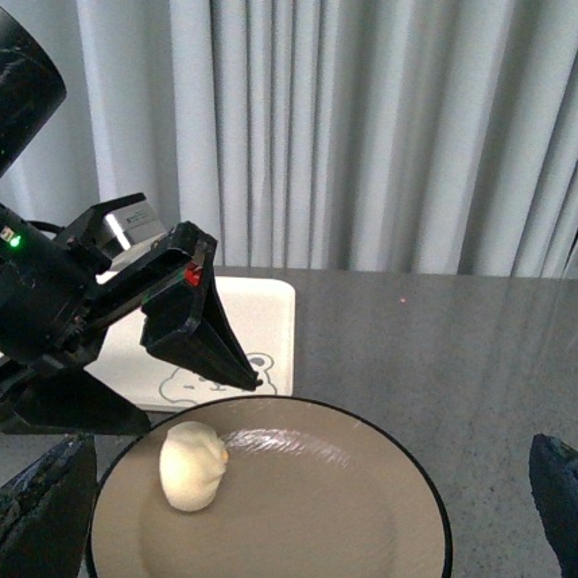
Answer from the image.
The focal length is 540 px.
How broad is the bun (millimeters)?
44mm
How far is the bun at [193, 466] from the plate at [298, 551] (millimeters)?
87mm
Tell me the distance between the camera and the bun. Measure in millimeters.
350mm
